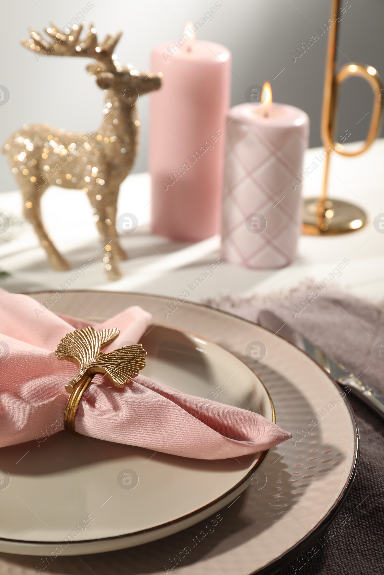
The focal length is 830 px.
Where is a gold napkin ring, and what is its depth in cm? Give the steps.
Location: (96, 363)
Edges: (64, 428), (119, 329)
Apparent size = √((119 − 64)² + (428 − 329)²) = 113 px
Actual size ≈ 6.0 cm
Distance = focal length × actual size / apparent size = 830 × 6.0 / 113 = 44.1 cm
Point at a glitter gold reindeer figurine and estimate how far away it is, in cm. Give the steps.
Location: (83, 150)
Edges: (66, 269), (92, 26)
Apparent size = √((92 − 66)² + (269 − 26)²) = 244 px
Actual size ≈ 19.3 cm
Distance = focal length × actual size / apparent size = 830 × 19.3 / 244 = 65.7 cm
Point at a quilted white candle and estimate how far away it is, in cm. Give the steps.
Location: (263, 184)
Edges: (256, 267), (265, 86)
Apparent size = √((265 − 256)² + (267 − 86)²) = 181 px
Actual size ≈ 14.7 cm
Distance = focal length × actual size / apparent size = 830 × 14.7 / 181 = 67.4 cm
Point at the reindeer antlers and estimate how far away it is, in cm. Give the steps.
Location: (75, 45)
Edges: (21, 40), (113, 49)
Apparent size = √((113 − 21)² + (49 − 40)²) = 92 px
Actual size ≈ 6.9 cm
Distance = focal length × actual size / apparent size = 830 × 6.9 / 92 = 62.2 cm
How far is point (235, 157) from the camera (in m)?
0.68
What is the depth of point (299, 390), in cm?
48.5
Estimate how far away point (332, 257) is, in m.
0.73
